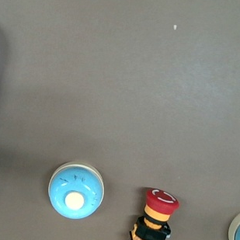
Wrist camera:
Query: Tell me the distance between the camera and the red button switch at (155, 220).
A. 13.0 inches
B. 23.4 inches
C. 4.0 inches
D. 7.2 inches
Result: A
Query: From the camera, how far is the spot at (159, 155)?
A. 13.9 inches
B. 27.9 inches
Result: A
Query: How far is the spot at (69, 54) from where the picture was taken?
A. 8.1 inches
B. 21.1 inches
C. 13.0 inches
Result: C
